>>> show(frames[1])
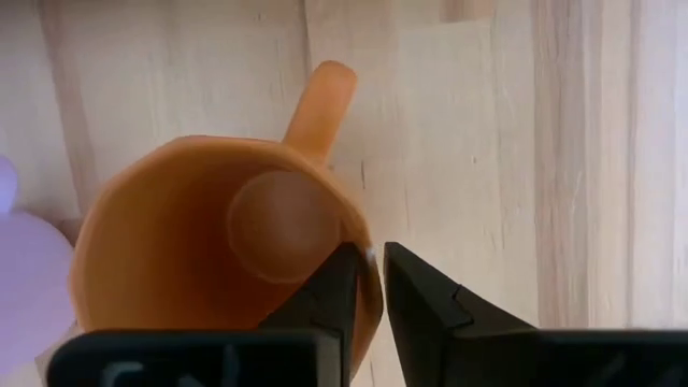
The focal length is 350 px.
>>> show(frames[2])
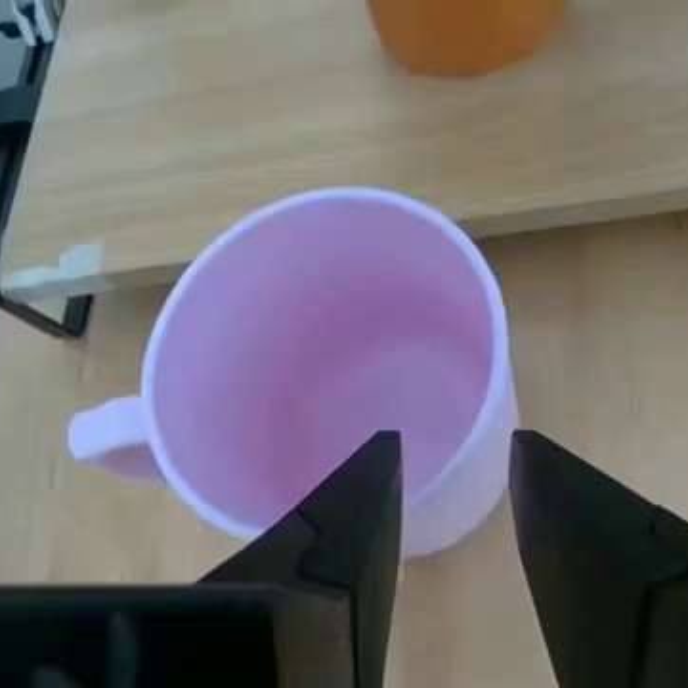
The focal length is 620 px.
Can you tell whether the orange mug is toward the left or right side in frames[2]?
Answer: Right
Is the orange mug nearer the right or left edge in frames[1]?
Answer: Left
